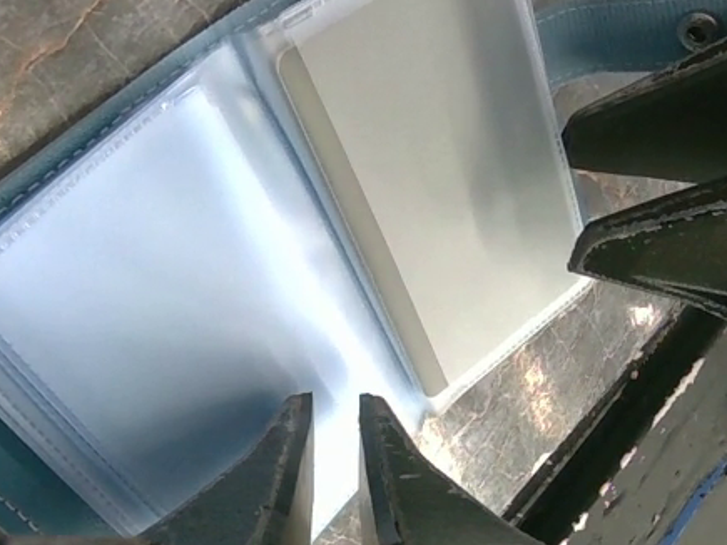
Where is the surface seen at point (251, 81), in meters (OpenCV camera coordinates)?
(-0.020, -0.033, 0.129)

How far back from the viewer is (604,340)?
9.54 inches

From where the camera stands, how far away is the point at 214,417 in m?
0.136

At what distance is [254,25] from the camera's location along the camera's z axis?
0.449 ft

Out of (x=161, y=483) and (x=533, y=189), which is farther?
(x=533, y=189)

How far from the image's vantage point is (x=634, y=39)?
182mm

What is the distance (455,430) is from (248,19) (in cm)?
11.7

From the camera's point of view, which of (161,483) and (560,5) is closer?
(161,483)

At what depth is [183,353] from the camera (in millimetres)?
129

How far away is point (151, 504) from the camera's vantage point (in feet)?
0.432

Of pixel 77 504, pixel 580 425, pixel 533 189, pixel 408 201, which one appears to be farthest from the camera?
pixel 580 425

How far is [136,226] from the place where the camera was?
120 millimetres

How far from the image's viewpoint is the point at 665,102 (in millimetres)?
163

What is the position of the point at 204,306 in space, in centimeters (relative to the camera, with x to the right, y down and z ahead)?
(-2.9, 0.6, 13.1)

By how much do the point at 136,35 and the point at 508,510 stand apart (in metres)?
0.182

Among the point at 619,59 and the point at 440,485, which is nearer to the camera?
the point at 440,485

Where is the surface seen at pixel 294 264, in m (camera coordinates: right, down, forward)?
(-0.014, -0.001, 0.142)

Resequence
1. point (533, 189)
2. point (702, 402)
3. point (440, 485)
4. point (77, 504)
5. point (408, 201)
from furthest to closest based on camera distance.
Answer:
point (702, 402), point (533, 189), point (408, 201), point (77, 504), point (440, 485)

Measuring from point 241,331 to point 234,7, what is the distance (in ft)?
0.197

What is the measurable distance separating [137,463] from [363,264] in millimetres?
60

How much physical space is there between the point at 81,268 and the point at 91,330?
0.011 m

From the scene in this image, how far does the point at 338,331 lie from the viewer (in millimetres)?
153

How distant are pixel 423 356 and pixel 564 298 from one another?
5.2 cm
